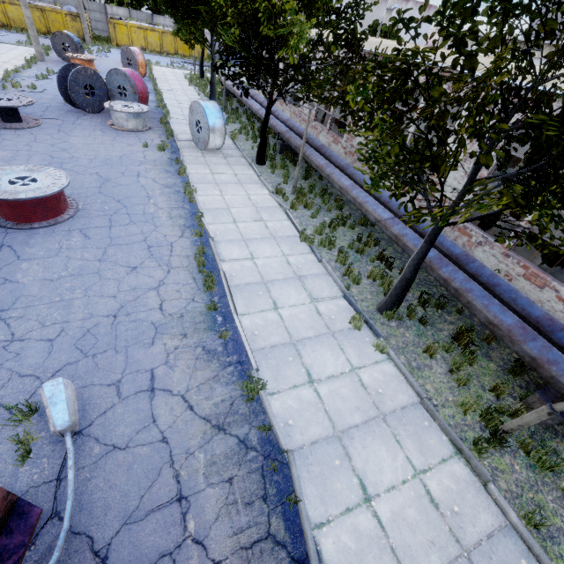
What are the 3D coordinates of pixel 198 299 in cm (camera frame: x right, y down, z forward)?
(-198, 41, 671)

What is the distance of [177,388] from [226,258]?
386 cm

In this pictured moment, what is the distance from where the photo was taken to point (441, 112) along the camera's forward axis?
392 centimetres

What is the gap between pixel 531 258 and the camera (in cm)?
918

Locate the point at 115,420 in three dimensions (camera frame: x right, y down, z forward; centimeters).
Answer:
(-266, 222, 451)

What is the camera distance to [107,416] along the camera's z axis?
4.54 m

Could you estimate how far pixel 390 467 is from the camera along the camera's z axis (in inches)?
184

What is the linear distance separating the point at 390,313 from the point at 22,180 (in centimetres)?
1064

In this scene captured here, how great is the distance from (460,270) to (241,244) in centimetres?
631

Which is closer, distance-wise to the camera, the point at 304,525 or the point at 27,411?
the point at 304,525

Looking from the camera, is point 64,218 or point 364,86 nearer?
point 364,86

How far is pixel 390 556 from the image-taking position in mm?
3844

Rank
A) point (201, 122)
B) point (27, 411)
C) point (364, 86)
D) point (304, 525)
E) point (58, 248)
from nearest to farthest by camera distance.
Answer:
point (364, 86) < point (304, 525) < point (27, 411) < point (58, 248) < point (201, 122)

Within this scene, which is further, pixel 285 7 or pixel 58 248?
pixel 285 7

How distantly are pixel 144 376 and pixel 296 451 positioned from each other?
2.96 m

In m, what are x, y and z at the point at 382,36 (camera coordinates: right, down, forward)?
(19.40, -47.60, 54.69)

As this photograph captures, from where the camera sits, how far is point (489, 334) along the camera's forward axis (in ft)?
23.6

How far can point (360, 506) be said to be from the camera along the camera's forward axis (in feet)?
13.8

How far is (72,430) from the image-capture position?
13.6 ft

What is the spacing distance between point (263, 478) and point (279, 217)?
806 centimetres

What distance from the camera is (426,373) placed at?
621 cm

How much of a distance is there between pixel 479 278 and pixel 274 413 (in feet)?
20.9

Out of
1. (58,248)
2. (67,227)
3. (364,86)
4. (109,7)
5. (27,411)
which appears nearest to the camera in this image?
(364,86)
